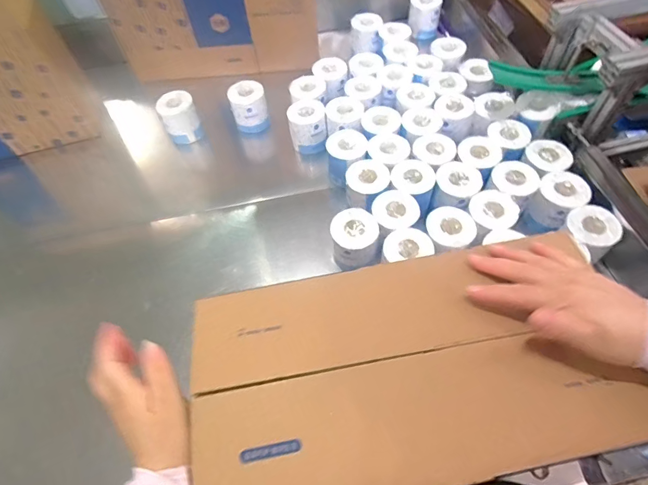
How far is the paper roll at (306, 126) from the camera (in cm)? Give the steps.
Opposite edges: (307, 98), (307, 154)
Physical size ≈ 15.1 cm
Size in pixels = 154 − 98 = 56 px
Focal length ≈ 400 px
Distance from the camera = focal length × physical size ÷ size in pixels = 400 × 15.1 ÷ 56 = 107.9 cm
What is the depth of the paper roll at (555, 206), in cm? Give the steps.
Opposite edges: (521, 230), (580, 176)
Physical size ≈ 18.3 cm
Size in pixels = √((580 − 521)² + (230 − 176)²) = 80 px
Distance from the camera = focal length × physical size ÷ size in pixels = 400 × 18.3 ÷ 80 = 91.5 cm
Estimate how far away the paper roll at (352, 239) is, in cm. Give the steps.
Opposite edges: (355, 207), (355, 269)
Physical size ≈ 13.4 cm
Size in pixels = 269 − 207 = 62 px
Distance from the camera = focal length × physical size ÷ size in pixels = 400 × 13.4 ÷ 62 = 86.5 cm
